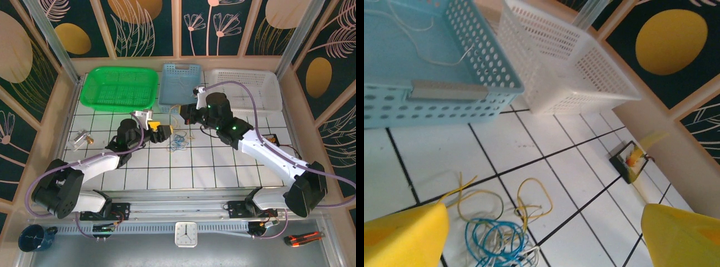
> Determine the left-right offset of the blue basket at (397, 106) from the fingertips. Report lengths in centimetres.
14.6 centimetres to the left
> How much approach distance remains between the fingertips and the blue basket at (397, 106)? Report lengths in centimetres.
13.9 centimetres
